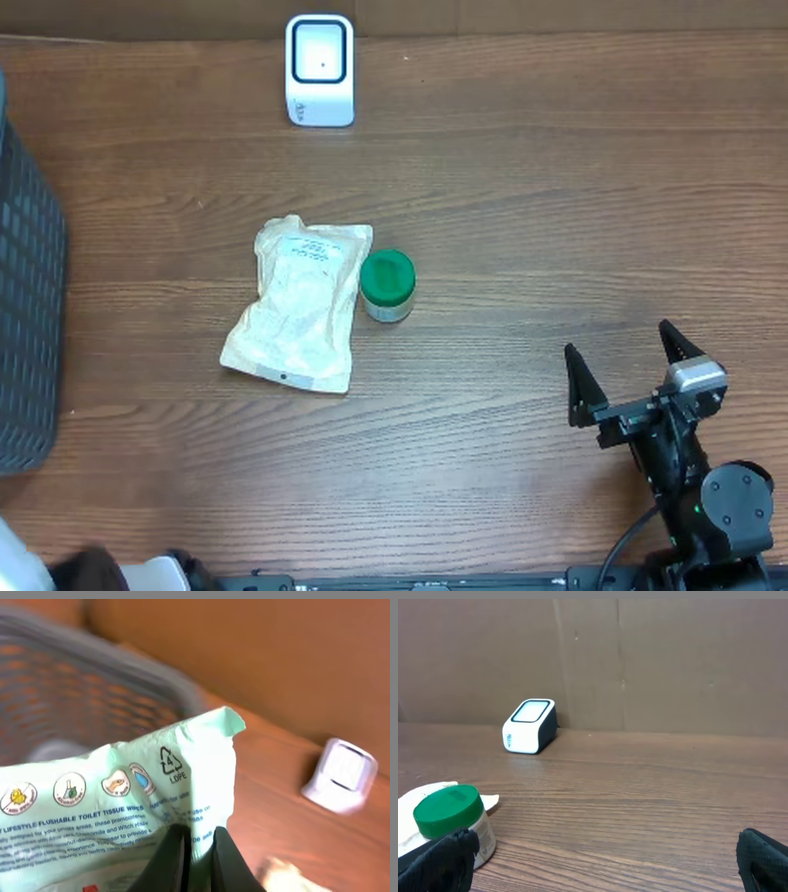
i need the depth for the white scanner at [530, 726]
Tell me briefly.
About 22.3 in.
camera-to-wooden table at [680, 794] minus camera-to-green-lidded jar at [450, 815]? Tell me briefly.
About 4.7 in.
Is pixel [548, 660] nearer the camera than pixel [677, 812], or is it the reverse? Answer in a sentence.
Pixel [677, 812] is nearer the lens.
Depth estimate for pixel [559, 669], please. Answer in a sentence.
It's 25.3 in away.
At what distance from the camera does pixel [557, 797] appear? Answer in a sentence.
It's 17.1 in away.
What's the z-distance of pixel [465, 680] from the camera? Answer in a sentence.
It's roughly 29.9 in from the lens.
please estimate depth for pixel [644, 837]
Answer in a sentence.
Its depth is about 13.1 in.
